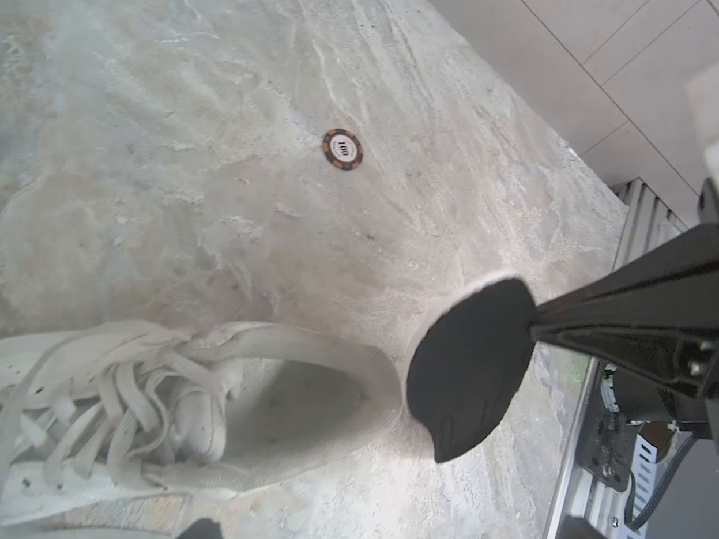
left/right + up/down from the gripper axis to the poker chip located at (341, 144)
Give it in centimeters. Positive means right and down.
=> (-4.9, -5.3)
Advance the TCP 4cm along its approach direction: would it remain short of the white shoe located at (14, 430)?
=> Yes.
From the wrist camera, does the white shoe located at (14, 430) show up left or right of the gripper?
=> left
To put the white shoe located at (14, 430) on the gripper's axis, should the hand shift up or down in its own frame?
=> down
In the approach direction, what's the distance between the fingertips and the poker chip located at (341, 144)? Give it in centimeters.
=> 33.5
